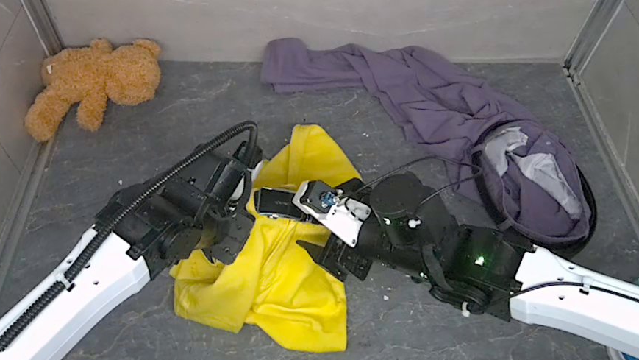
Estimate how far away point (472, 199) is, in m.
1.00
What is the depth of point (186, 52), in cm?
123.9
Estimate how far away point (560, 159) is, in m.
1.02
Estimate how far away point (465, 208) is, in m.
0.99
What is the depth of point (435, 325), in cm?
86.4
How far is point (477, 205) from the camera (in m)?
1.00
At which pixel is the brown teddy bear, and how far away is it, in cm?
(87, 77), 107.6 cm
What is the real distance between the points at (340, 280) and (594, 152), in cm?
70.7
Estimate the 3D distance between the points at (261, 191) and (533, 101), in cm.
71.0
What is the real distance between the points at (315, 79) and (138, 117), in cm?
38.9
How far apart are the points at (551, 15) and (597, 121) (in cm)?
25.9
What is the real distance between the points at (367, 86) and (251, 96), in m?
0.25
